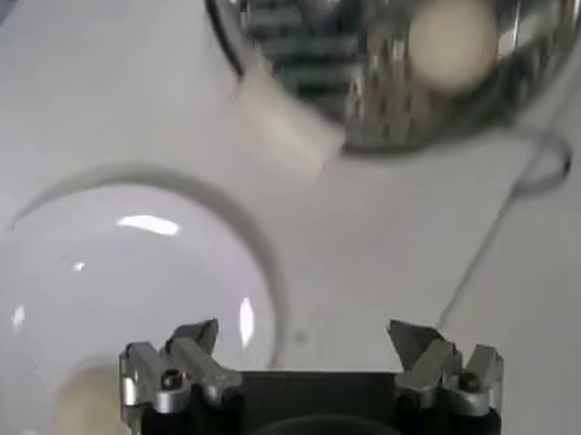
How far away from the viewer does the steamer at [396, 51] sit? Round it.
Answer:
It's roughly 15 inches from the lens.
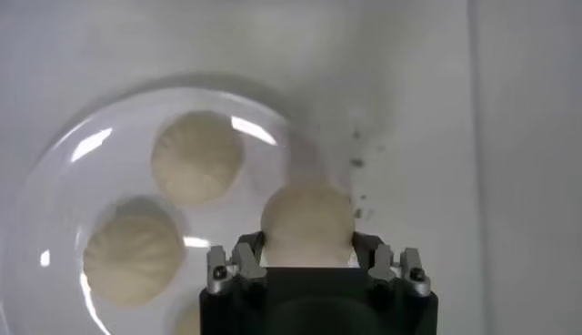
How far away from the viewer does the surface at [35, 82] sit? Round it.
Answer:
It's roughly 11 inches from the lens.
